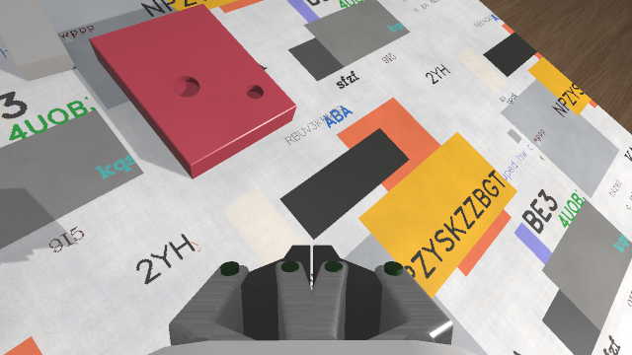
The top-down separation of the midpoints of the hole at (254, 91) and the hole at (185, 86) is 36 millimetres.
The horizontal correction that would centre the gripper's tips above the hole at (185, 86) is 116 millimetres.
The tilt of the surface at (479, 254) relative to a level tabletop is 0°.
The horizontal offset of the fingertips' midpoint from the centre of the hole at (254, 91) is 107 millimetres.
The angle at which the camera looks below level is 60°.
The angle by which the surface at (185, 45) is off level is 0°.
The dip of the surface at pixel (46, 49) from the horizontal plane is 0°.
